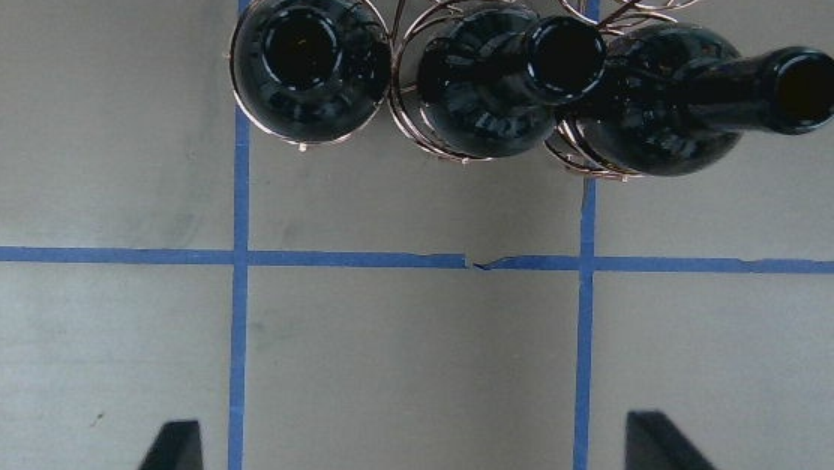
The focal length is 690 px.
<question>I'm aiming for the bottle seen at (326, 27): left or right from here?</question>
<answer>Left</answer>
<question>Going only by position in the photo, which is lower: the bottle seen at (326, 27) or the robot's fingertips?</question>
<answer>The robot's fingertips</answer>
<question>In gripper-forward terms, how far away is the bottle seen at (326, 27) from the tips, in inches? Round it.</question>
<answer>3 inches</answer>
